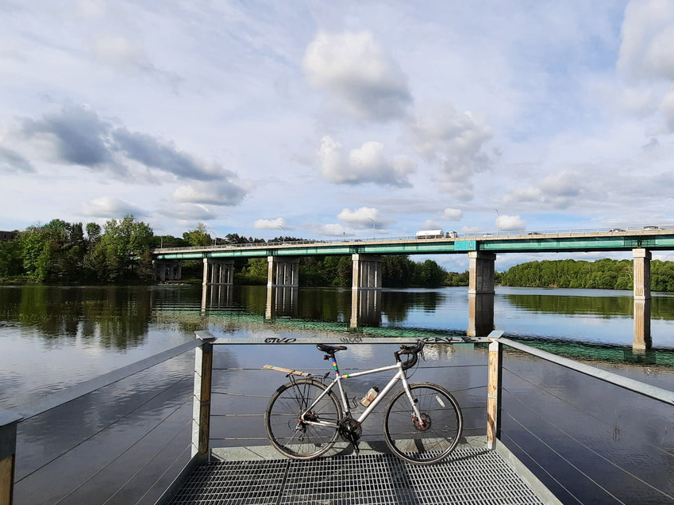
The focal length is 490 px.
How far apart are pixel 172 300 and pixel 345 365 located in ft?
146

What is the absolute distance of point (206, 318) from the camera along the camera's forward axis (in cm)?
3687

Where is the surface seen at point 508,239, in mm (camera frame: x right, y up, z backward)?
(20072, 1464, -54414)

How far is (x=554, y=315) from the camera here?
4372 cm

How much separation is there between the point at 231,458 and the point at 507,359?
15.2m

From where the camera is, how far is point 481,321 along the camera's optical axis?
37.2 meters

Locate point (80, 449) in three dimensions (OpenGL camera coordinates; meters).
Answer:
(-4.46, -3.56, -9.88)

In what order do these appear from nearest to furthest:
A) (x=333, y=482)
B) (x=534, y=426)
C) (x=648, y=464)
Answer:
(x=333, y=482)
(x=648, y=464)
(x=534, y=426)

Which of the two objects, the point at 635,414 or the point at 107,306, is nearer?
the point at 635,414

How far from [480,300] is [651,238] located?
2085 centimetres

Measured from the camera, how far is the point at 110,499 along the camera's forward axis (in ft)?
25.0

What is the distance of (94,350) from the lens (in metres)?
21.1

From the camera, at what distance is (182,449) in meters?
9.37

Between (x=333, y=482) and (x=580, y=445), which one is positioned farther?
(x=580, y=445)

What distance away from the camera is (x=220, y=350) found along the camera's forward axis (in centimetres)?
2133

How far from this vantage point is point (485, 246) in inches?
2277

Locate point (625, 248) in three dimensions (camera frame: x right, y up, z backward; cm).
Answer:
(3011, 40, -4662)

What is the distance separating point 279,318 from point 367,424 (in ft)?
95.8

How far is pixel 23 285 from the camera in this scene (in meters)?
86.4

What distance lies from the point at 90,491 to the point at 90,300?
45512mm

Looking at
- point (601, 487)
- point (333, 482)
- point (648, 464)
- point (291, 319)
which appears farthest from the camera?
point (291, 319)

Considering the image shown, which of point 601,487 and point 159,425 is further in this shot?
point 159,425

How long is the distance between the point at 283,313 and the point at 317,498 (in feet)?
126
